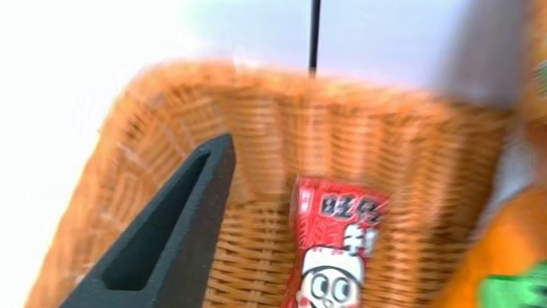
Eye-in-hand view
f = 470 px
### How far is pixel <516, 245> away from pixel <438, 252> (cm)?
7.6 centimetres

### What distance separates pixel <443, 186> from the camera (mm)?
235 millimetres

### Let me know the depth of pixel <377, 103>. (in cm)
21.1 centimetres

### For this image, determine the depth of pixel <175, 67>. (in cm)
22.6 centimetres

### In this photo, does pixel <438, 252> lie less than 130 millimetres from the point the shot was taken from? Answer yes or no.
no

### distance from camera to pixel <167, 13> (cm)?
21.6 centimetres

